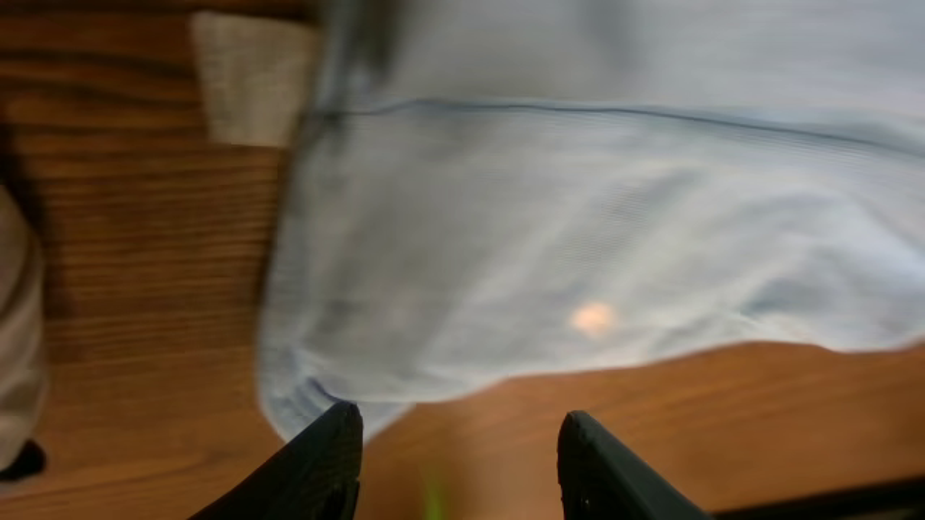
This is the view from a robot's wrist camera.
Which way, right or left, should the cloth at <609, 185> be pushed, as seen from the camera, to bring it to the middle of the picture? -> Left
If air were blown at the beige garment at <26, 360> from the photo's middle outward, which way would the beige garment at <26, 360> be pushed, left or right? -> Left
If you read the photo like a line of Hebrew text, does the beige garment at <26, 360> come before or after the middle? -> After
